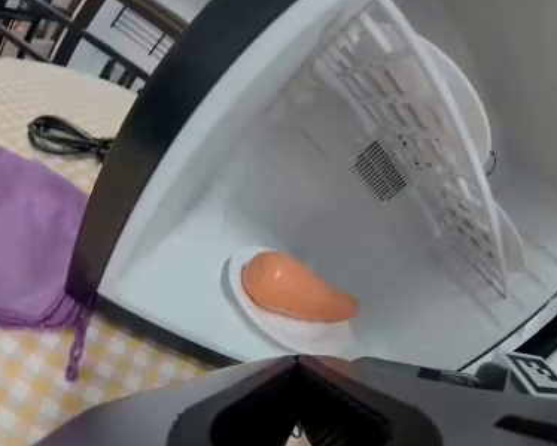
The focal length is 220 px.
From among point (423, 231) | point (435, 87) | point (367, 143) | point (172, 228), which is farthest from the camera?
point (423, 231)

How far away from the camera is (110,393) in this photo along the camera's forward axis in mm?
97

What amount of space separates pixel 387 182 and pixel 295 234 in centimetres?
15.3

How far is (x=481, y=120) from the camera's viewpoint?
10.0 centimetres

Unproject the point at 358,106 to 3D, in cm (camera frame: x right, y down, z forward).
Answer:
(9.2, -14.1, 24.5)

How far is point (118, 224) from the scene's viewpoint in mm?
86

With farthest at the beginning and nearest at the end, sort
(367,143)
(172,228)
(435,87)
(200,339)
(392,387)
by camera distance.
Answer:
(367,143), (172,228), (200,339), (435,87), (392,387)

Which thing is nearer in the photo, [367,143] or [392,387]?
[392,387]

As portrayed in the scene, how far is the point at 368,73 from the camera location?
157 millimetres

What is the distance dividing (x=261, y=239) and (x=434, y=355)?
11.11 inches

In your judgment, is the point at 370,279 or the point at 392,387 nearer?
the point at 392,387

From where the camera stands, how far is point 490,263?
0.189 m

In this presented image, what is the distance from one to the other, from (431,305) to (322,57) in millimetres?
350

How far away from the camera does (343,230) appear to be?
0.328 m

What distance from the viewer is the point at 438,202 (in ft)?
0.798

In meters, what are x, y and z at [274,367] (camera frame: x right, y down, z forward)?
(-0.003, 0.063, 0.086)

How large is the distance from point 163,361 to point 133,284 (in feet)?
0.225

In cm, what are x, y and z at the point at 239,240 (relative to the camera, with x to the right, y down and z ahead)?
(-4.4, 1.9, 24.6)

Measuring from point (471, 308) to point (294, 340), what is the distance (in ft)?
0.805

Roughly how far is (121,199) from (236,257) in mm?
141

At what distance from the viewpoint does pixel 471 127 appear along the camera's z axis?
0.106 metres

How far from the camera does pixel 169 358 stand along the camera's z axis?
0.141m

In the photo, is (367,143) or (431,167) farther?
(367,143)
